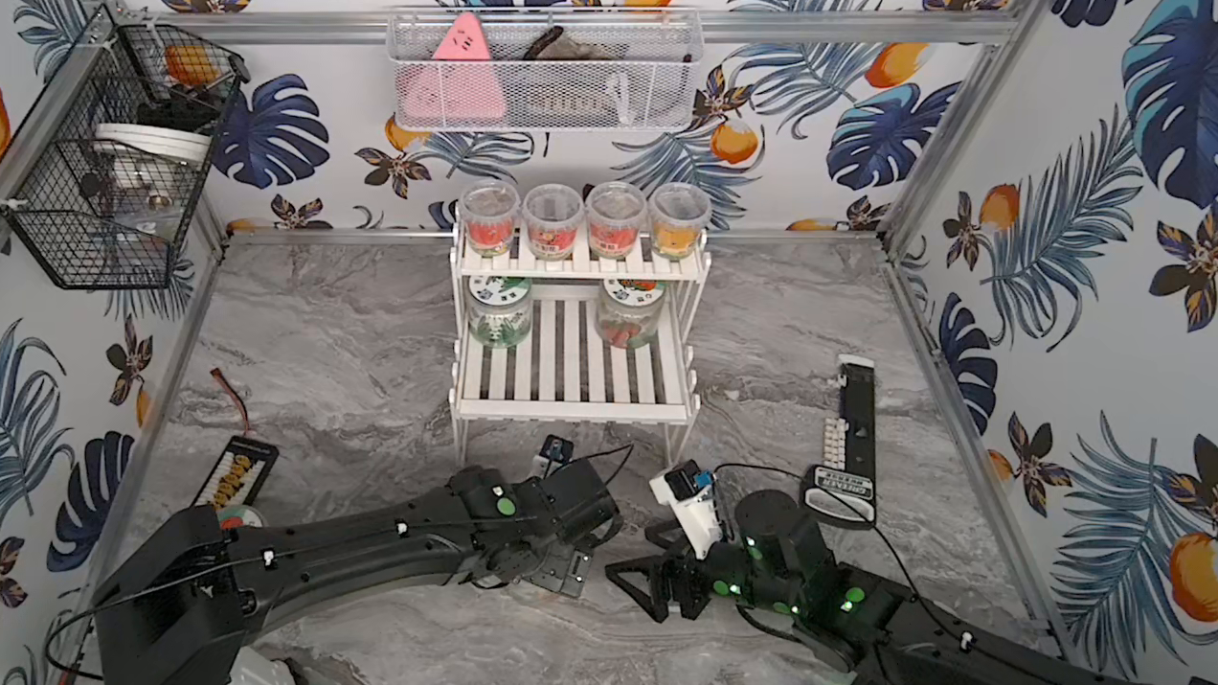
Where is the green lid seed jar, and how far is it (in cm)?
(500, 306), 87.2 cm
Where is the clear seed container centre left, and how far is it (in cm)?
(552, 213), 79.1 cm
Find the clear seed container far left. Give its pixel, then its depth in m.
(488, 211), 0.795 m
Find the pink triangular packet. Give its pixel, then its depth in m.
(460, 84), 0.887 m
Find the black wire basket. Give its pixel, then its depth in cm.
(98, 186), 94.6 cm
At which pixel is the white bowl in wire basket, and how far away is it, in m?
(116, 145), 0.797 m
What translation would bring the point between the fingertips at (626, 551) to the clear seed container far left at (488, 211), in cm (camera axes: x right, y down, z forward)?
-15.5, -38.3, -1.4
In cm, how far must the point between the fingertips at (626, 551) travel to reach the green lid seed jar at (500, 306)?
32.0
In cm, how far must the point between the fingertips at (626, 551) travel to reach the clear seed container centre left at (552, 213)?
39.0
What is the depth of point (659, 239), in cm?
82.0
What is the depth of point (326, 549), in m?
0.481
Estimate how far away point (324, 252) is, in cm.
122.0
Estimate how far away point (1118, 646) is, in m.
0.807
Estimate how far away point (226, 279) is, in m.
1.189
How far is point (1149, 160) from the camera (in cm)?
76.8
